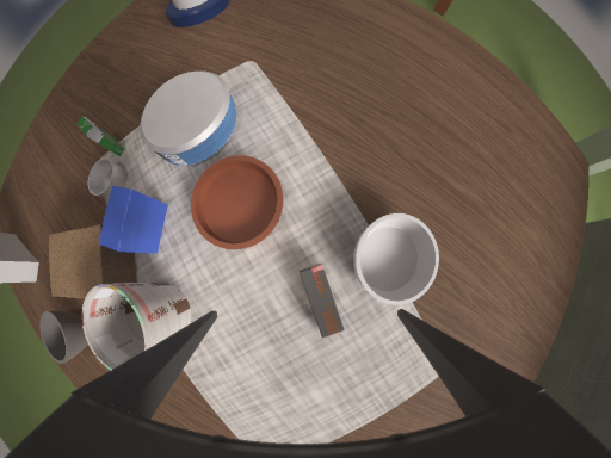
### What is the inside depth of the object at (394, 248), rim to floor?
2.3 centimeters

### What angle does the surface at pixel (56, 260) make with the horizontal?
0 degrees

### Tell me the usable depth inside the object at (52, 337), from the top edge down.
4.3 centimeters

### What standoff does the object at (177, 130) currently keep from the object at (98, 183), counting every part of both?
4.2 centimeters

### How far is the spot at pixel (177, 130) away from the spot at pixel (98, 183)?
11.4 centimeters

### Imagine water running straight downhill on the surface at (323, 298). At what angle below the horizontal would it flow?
0 degrees

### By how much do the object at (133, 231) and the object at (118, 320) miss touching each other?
2.2 centimeters

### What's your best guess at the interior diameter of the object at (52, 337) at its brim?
4.7 centimeters

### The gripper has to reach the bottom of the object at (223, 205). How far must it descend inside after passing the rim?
1.1 centimeters

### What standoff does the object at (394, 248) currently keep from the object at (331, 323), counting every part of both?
2.1 centimeters

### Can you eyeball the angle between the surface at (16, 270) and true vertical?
0 degrees

